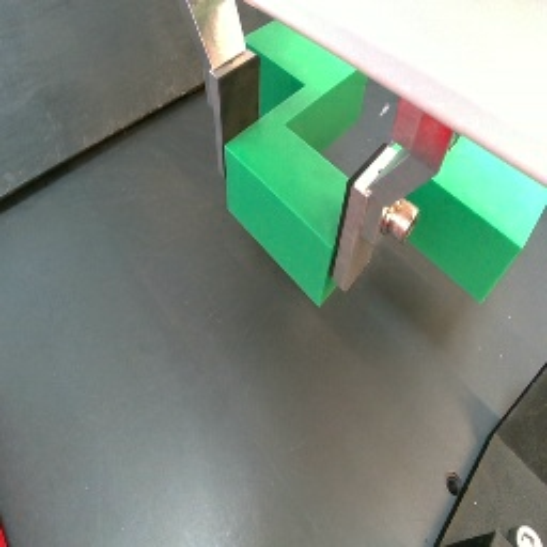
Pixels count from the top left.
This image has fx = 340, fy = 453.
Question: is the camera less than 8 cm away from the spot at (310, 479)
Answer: No

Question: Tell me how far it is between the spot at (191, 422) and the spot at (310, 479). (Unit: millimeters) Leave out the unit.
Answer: 59

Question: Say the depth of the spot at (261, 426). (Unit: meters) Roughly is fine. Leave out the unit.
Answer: 0.16

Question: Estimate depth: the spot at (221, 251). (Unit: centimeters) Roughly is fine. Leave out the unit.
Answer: 21

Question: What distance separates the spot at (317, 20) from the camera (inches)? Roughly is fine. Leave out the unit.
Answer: 3

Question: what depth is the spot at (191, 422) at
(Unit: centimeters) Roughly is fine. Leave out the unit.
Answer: 16

